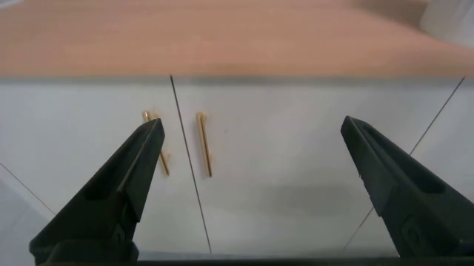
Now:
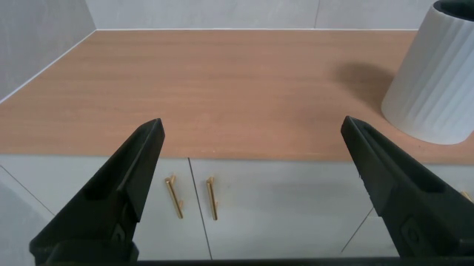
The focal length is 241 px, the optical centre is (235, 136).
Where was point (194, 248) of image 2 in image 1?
[187, 228]
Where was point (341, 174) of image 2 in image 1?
[371, 99]
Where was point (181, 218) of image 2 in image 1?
[167, 175]
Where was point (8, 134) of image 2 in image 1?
out of view
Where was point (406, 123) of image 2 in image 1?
[457, 25]
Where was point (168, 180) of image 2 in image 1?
[147, 114]
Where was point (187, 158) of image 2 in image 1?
[170, 77]
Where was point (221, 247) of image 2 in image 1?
[219, 225]
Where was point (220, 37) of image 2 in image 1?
out of view
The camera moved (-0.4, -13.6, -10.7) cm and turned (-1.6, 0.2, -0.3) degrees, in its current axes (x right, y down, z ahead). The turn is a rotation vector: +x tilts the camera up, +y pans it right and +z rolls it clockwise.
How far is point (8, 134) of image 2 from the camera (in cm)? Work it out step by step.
Match in image 1: out of view, so can't triangulate
Depth ≈ 46.3 cm
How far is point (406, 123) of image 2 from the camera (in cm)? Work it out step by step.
Match in image 1: (457, 25)
Lens distortion: too large to triangulate
Depth ≈ 42.5 cm
